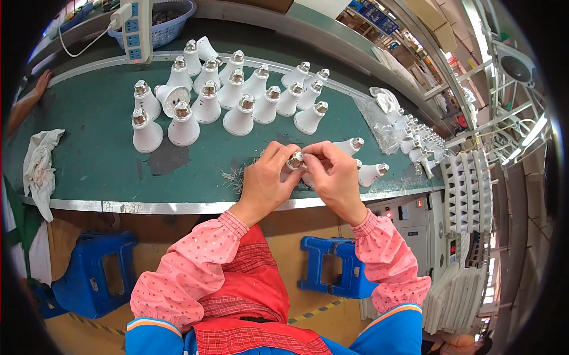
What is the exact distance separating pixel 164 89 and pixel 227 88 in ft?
0.465

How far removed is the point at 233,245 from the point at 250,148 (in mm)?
200

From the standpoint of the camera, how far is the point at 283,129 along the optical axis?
1.374 feet

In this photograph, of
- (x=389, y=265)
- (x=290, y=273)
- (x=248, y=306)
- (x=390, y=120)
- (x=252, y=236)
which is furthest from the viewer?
(x=290, y=273)

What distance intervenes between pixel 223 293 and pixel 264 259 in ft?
0.555

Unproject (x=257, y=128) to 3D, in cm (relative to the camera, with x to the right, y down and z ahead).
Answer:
(-5.0, -11.6, 38.7)

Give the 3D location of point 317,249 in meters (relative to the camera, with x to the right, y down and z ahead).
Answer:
(0.224, 0.417, 1.039)

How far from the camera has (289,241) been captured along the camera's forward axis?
1.278m

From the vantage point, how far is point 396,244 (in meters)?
0.249

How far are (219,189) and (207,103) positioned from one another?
6.52 inches

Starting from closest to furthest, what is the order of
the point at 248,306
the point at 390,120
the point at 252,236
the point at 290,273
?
1. the point at 248,306
2. the point at 252,236
3. the point at 390,120
4. the point at 290,273

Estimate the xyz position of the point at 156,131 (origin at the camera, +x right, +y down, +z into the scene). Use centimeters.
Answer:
(-23.3, -9.2, 27.4)

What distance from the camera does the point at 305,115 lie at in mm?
433

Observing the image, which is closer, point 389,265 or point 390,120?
point 389,265

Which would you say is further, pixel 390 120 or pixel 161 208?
pixel 390 120

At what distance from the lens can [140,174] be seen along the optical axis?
0.855ft

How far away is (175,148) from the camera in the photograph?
0.997ft

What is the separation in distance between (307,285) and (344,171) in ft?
3.380

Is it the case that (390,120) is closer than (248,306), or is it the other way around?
(248,306)

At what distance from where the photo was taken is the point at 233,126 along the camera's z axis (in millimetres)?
345

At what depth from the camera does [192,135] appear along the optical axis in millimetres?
312

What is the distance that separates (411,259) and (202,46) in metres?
0.665

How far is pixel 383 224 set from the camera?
10.81 inches
